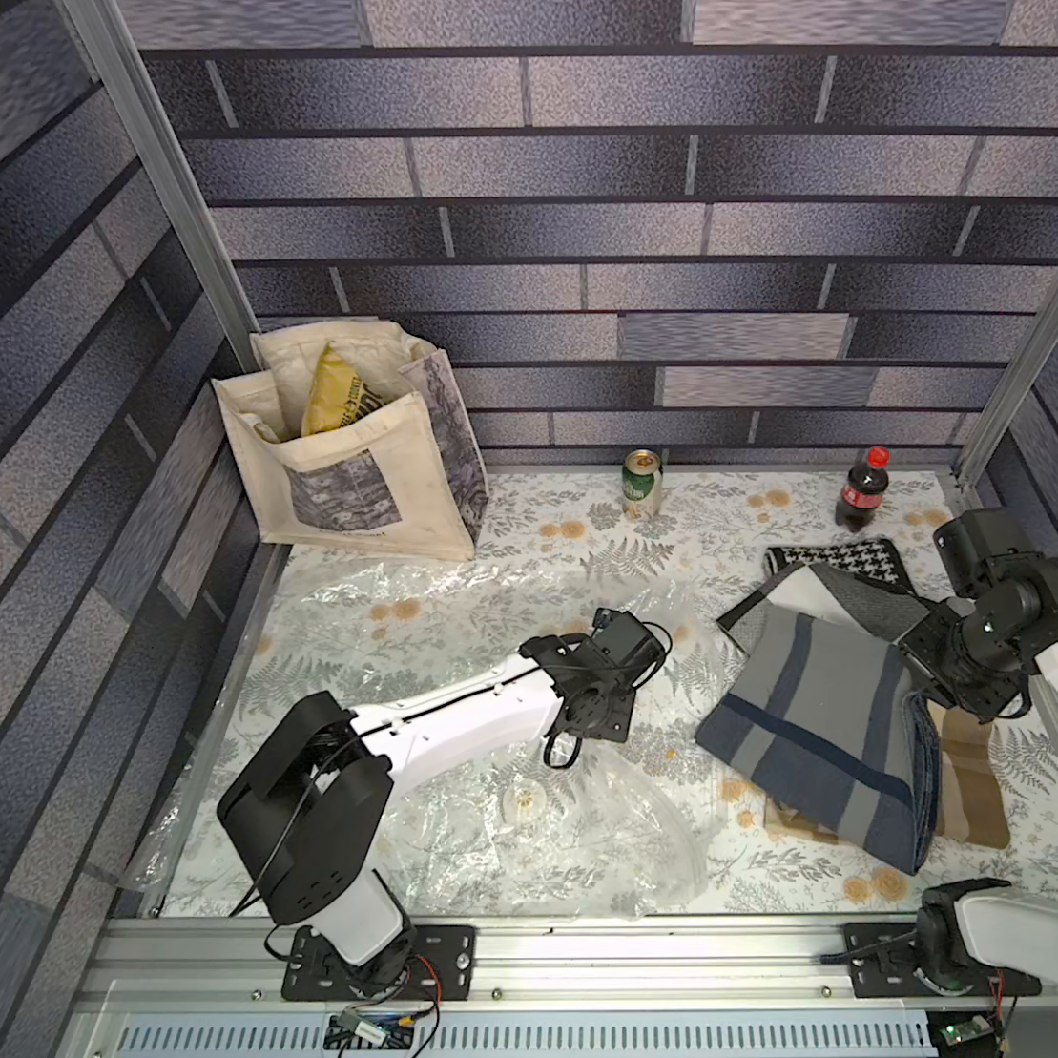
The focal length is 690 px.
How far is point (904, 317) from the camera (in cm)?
105.1
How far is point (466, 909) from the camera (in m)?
0.795
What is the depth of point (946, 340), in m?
1.083
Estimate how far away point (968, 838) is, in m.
0.812
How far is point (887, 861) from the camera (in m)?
0.749
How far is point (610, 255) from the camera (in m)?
0.972
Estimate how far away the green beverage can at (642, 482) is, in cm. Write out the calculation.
Actual size ~ 11.5 cm
Opposite edges: (640, 518), (645, 447)
Size in the image = sqrt((645 - 640)**2 + (518 - 447)**2) = 71 px
Depth = focal length * actual size / size in the image = 690 * 11.5 / 71 = 111.8 cm
